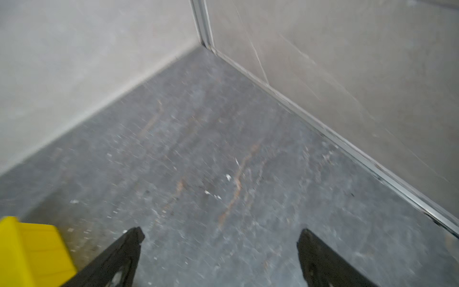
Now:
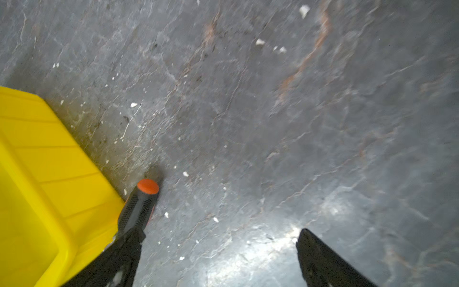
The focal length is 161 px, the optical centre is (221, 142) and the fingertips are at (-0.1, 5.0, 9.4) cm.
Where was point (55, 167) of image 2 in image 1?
out of view
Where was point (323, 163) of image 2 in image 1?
[246, 272]
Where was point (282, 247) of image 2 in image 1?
out of view
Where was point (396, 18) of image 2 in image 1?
[269, 184]
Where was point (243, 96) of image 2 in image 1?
[198, 226]
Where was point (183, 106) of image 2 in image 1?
[160, 232]
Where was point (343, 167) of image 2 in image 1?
[257, 275]
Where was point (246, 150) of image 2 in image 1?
[199, 266]
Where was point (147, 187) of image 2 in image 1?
out of view
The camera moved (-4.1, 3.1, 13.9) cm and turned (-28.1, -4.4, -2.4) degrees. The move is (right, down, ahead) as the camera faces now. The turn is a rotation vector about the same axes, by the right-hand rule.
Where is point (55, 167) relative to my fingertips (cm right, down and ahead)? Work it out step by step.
In image 1: out of view, so can't triangulate
Estimated depth ≈ 16.2 cm
Right of the camera = (x − centre x) × depth ÷ focal length = (55 − 221) × 16.2 ÷ 161 = -16.7 cm
Down from the camera = (y − centre y) × depth ÷ focal length = (167 − 142) × 16.2 ÷ 161 = 2.5 cm
Offset = (right, down, depth) − fingertips = (-16.7, 2.5, 16.2) − (-0.1, 5.0, 9.4) = (-16.6, -2.5, 6.8) cm
Is that point where the fingertips would close? no
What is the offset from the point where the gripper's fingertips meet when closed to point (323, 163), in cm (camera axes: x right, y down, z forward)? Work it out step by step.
In image 1: (246, 272)
Lens distortion: small
Without the rotation = (246, 272) rotated by (28.1, 4.4, 2.4) degrees = (249, 174)
Disparity in x = 249 − 323 = -74 px
Pixels from centre = 249 − 221 = 28 px
Depth = (focal length × move right − pixels from centre × move ahead) ÷ disparity = (161 × (-4.1) − 28 × 13.9) ÷ (-74) = (-660.1 − 389.2) ÷ (-74) = -1049.3 ÷ (-74) = 14.2 cm
Right of the camera ≈ 9.1 cm
Down from the camera ≈ 1.7 cm
Offset = (right, down, depth) − fingertips = (9.1, 1.7, 14.2) − (-0.1, 5.0, 9.4) = (9.2, -3.3, 4.8) cm
Is that point where the fingertips would close? no
